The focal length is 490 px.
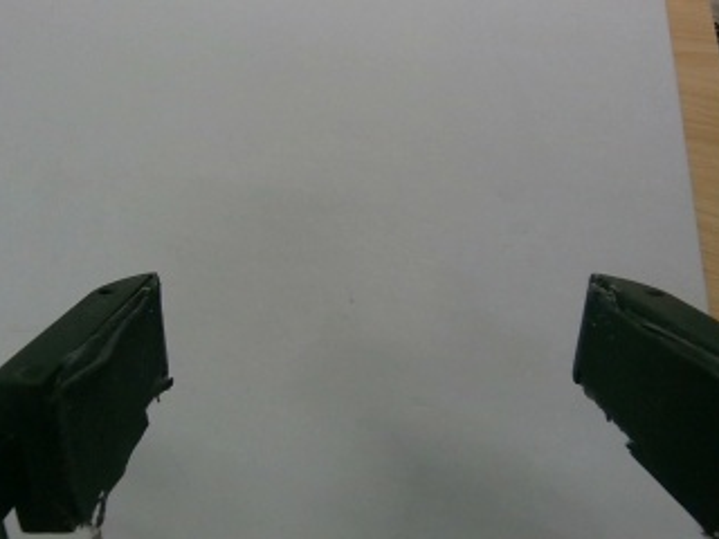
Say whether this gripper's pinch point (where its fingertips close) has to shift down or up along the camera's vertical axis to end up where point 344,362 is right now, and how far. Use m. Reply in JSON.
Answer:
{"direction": "down", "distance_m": 0.023}

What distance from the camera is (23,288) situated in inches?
6.13

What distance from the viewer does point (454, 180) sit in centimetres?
20.0

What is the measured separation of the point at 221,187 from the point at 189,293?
1.86 inches

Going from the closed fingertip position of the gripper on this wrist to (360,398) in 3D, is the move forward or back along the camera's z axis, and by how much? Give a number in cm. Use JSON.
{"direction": "forward", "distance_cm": 3.6}

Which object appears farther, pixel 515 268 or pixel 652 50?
pixel 652 50

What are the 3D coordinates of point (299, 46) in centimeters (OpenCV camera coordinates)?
(-3.0, -11.1, 24.0)

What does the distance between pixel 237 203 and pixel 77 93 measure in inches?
3.88

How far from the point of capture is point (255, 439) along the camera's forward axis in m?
0.139

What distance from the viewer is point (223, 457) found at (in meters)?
0.135

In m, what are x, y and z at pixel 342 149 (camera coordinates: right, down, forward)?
(-0.007, -0.050, 0.203)

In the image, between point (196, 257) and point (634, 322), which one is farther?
point (196, 257)

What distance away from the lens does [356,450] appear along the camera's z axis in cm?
14.0

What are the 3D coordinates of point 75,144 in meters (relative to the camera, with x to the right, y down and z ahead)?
(-0.117, -0.051, 0.192)

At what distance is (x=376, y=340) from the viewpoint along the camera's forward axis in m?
0.159

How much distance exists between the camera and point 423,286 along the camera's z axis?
0.172 meters

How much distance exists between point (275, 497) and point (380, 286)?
7.4 cm

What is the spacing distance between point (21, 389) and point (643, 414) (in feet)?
0.295

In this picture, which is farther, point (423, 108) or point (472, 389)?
point (423, 108)

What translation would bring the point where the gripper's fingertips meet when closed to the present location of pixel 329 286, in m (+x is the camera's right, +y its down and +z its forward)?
(-0.012, -0.001, 0.055)

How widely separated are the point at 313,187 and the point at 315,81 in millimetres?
65

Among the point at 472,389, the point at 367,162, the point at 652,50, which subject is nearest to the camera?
the point at 472,389

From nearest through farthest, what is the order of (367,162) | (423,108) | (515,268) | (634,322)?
(634,322), (515,268), (367,162), (423,108)

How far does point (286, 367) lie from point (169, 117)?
12.4 cm

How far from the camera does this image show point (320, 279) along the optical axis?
6.64 inches

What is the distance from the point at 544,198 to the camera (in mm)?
199

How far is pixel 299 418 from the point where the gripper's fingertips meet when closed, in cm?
5.2
